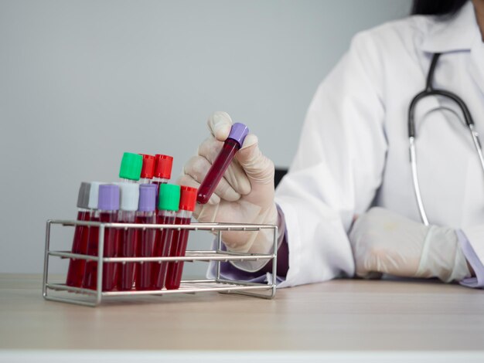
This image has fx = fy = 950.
Question: length the blood test tube at (x=127, y=234) please
Answer in a sentence.
Answer: Measured end to end, the blood test tube at (x=127, y=234) is approximately 9.9 cm.

Question: Is the white latex glove at (x=235, y=188) more than 20 cm in width? Write 1 for yes and 0 for no.
Answer: 0

Question: Confirm or deny: the glass test tube at (x=165, y=233) is wider than 4 cm. Write 1 for yes and 0 for no.
Answer: 0

Question: Work out how far the metal test tube rack at (x=189, y=256) is from the camera's viewpoint. Answer in a sentence.
Answer: The distance between the lens and the metal test tube rack at (x=189, y=256) is 90.1 cm.

